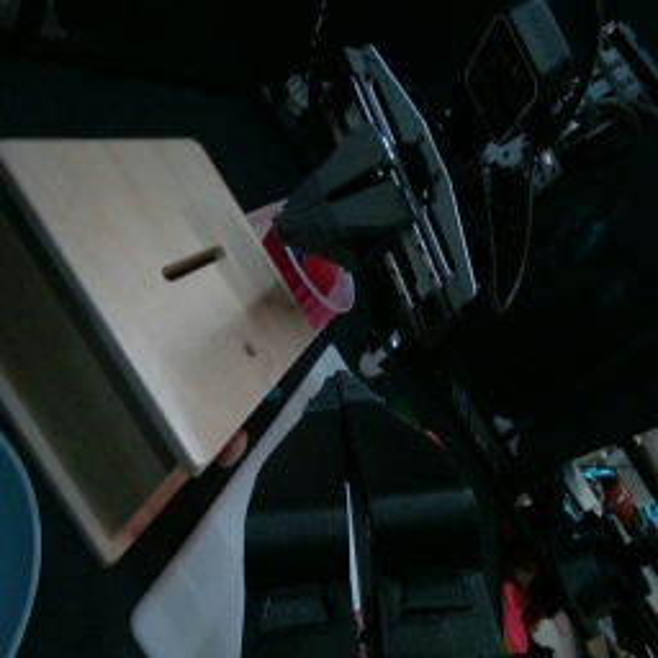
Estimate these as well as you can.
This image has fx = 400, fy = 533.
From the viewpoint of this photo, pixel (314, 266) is 38 centimeters away.
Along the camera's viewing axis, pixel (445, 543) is 7 centimeters out.
